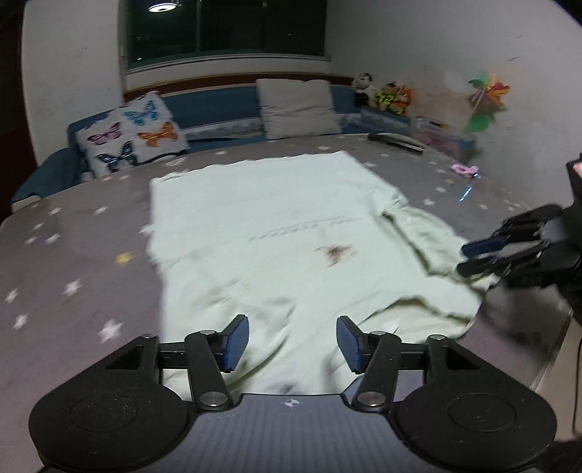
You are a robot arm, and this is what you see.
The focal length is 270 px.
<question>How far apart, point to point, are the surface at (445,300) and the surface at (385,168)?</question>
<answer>0.368 meters</answer>
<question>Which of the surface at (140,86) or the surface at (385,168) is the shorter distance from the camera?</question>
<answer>The surface at (385,168)</answer>
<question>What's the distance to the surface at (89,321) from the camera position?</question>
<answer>0.207 meters</answer>
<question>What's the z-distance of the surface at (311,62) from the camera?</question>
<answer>2.338 meters</answer>
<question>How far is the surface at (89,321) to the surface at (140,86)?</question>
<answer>2.475 meters</answer>
